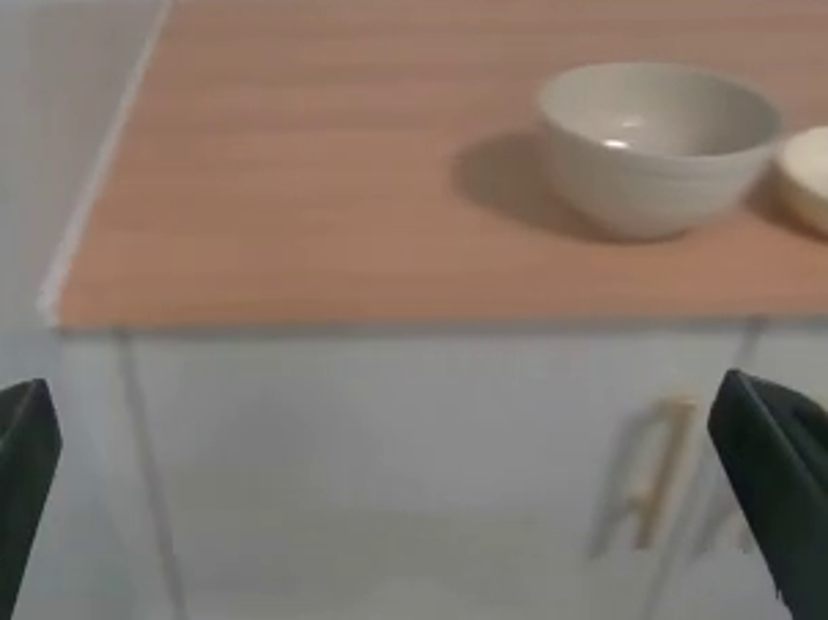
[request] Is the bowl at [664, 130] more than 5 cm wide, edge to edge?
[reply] Yes
